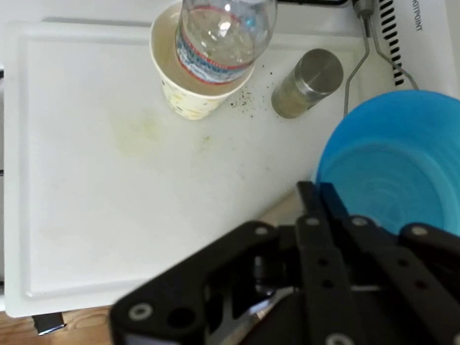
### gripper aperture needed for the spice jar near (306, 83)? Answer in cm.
To grasp the spice jar near (306, 83), the gripper must open about 3.9 cm.

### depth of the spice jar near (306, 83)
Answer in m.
The range from the camera to the spice jar near (306, 83) is 0.333 m.

